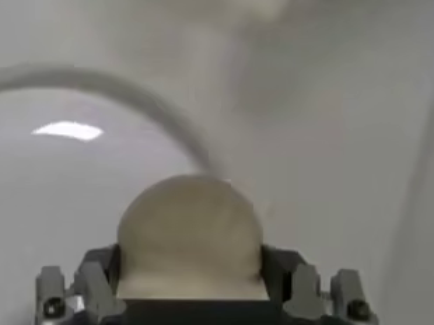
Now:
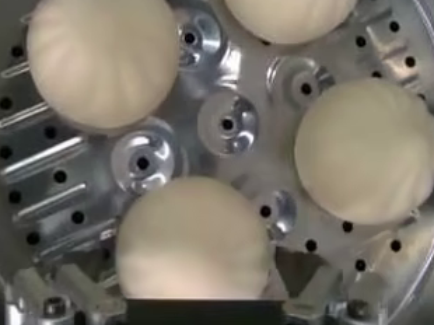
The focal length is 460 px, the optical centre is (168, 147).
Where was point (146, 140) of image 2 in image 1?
out of view
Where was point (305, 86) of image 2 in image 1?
out of view
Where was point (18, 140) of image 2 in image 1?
out of view
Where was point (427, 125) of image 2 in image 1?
out of view
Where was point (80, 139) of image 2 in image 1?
out of view
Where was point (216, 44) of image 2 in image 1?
out of view
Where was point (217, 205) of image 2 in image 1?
out of view
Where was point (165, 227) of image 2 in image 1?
out of view
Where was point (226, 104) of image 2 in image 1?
out of view
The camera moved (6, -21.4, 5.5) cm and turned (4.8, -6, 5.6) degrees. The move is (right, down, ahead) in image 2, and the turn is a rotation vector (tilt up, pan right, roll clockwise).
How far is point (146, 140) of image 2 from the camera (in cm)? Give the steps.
Match in image 1: out of view, so can't triangulate
Estimated depth: about 24.3 cm
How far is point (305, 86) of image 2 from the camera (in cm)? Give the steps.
Match in image 1: out of view, so can't triangulate
Estimated depth: about 25.6 cm
